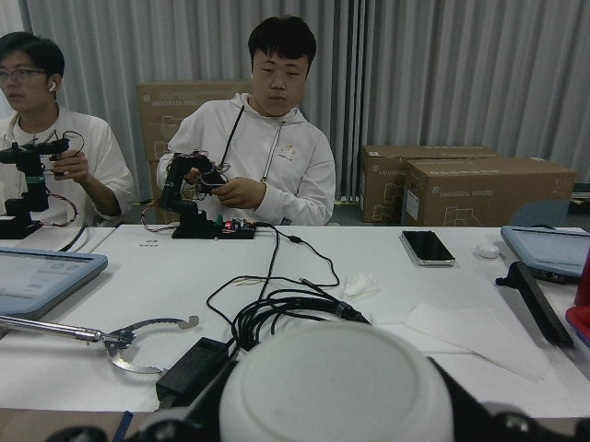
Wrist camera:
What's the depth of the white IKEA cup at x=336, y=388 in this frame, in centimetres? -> 11.1 cm.
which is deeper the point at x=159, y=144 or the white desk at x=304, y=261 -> The point at x=159, y=144.
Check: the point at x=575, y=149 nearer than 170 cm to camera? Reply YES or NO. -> NO.
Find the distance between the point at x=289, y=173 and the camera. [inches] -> 52.9 in.
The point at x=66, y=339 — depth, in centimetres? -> 67.6 cm.
